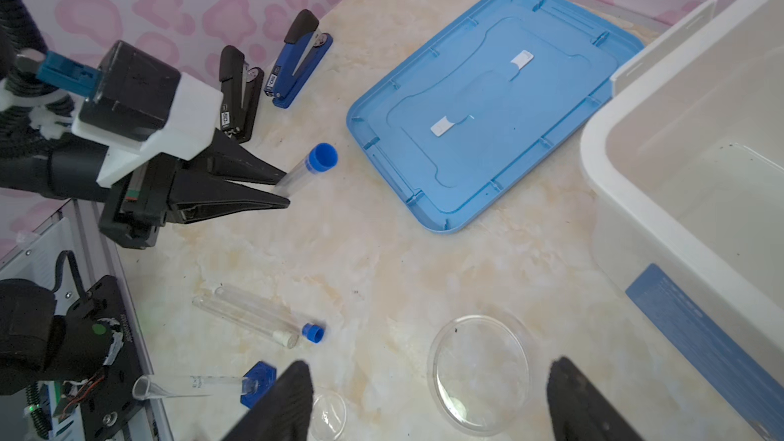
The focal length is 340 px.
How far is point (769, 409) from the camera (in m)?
0.194
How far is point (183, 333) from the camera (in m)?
0.410
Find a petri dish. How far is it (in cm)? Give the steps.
Pixel: (480, 371)
Edge pixels: (427, 375), (530, 373)
Apparent size = sqrt((530 - 427)^2 + (375 - 373)^2) = 103 px
Real size: about 9.4 cm
Depth = focal length * real size / apparent size = 340 * 9.4 / 103 = 31.0 cm
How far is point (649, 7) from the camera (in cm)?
44.6
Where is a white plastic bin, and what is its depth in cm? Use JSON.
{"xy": [746, 154], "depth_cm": 32.5}
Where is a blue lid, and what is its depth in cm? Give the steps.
Pixel: (470, 112)
Edge pixels: (388, 182), (589, 12)
Apparent size = sqrt((589 - 388)^2 + (182 - 12)^2) = 263 px
Real size: about 34.0 cm
Depth = focal length * real size / apparent size = 340 * 34.0 / 263 = 44.0 cm
